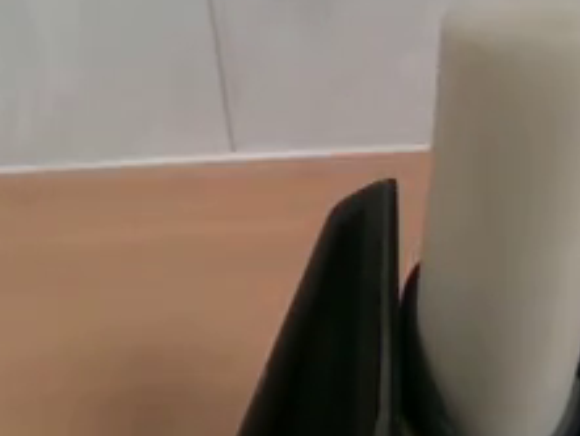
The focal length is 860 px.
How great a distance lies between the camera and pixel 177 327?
0.569m

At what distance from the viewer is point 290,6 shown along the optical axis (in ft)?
2.209

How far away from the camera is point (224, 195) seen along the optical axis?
2.203 ft

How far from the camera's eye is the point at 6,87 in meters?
0.723

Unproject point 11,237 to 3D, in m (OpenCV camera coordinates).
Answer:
(-0.196, 0.015, 0.645)

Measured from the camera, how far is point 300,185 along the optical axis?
67.9 cm

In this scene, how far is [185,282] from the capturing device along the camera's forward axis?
59.9cm

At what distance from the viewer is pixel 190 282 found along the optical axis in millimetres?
599

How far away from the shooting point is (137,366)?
0.543 meters

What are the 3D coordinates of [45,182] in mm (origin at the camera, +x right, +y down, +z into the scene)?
(-185, -26, 695)

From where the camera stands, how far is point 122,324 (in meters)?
0.572
